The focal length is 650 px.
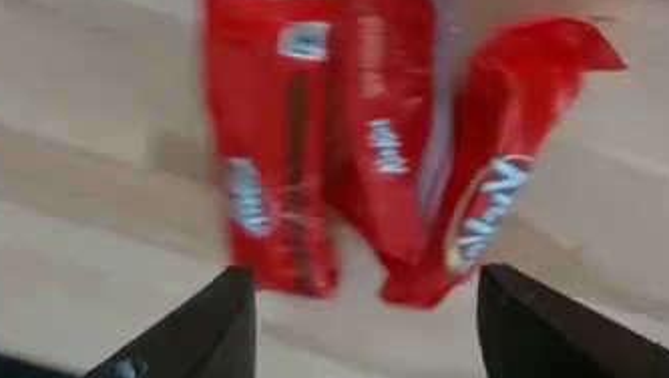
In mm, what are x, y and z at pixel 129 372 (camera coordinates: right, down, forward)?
(-22, 19, 69)

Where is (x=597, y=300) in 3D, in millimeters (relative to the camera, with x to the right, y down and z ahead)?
(76, 32, 189)

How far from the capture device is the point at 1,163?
7.09 inches

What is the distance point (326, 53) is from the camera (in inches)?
5.39

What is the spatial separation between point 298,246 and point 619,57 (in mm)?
86

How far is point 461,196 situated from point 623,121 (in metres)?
0.04

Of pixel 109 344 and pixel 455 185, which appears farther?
pixel 109 344

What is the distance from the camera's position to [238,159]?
152 mm

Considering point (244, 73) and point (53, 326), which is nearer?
point (244, 73)

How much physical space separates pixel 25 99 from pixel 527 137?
0.12 meters

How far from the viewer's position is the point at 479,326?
12.1cm

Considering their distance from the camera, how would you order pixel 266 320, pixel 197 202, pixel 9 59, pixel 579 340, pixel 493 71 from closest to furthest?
pixel 579 340
pixel 493 71
pixel 9 59
pixel 197 202
pixel 266 320

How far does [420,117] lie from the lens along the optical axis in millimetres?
136

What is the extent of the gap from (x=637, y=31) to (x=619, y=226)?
0.06m

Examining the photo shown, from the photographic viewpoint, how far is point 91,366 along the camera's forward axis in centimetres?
23.2

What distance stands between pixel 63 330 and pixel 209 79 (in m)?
0.12

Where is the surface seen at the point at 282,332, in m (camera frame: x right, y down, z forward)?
(-0.017, 0.046, 0.211)

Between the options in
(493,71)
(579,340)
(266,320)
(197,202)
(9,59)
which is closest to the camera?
(579,340)

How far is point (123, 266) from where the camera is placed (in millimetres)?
200

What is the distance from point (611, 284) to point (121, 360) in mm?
152

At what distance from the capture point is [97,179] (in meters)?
0.18

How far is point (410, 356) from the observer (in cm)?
21.2

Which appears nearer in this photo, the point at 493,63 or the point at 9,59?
the point at 493,63
